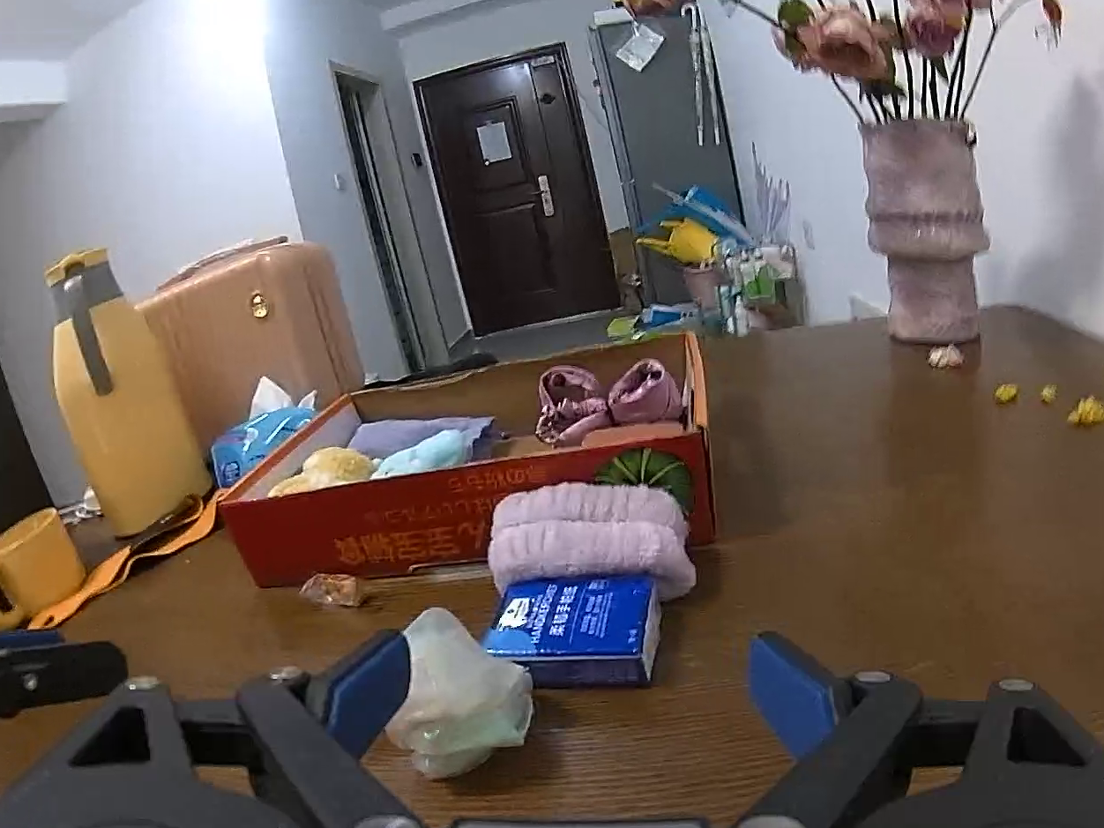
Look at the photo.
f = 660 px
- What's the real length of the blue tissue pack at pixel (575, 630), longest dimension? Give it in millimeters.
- approx. 77 mm
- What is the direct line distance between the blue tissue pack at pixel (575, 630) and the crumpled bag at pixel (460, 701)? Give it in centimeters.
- approx. 6.8 cm
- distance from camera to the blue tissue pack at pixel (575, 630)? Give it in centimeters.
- approx. 28.0 cm
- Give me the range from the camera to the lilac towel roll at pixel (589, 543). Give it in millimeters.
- approx. 313 mm
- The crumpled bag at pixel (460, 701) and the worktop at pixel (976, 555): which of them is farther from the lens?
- the worktop
